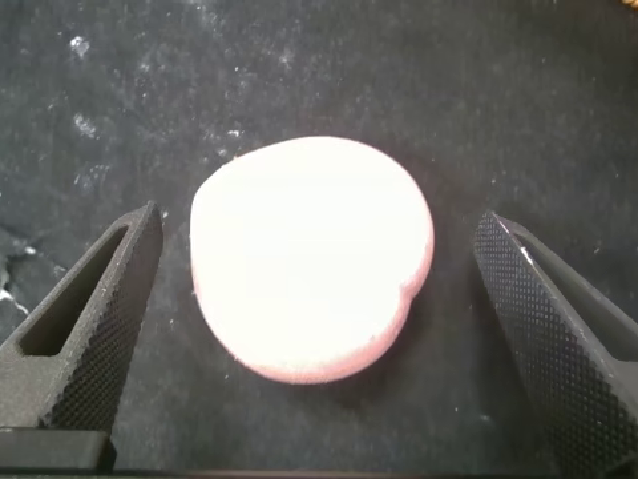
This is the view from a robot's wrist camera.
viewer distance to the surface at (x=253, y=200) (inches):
4.3
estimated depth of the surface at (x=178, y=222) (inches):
5.8
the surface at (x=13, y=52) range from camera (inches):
5.9
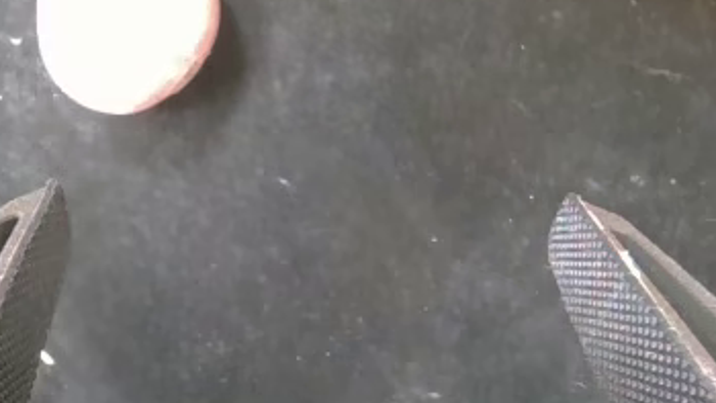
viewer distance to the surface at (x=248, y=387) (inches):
10.0
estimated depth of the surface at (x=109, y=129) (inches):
10.6
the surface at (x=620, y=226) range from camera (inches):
4.8
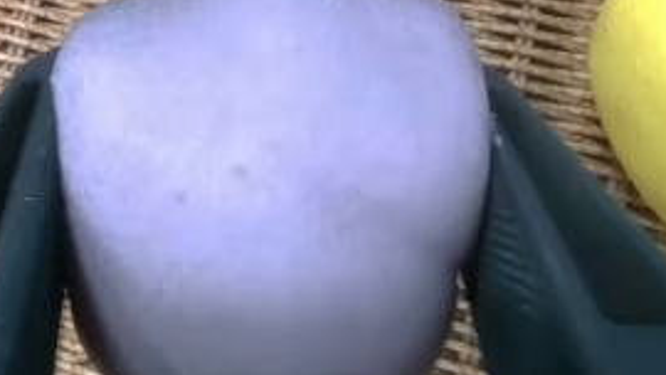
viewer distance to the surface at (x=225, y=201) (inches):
3.4
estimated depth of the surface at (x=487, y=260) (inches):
3.9
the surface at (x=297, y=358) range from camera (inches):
3.5
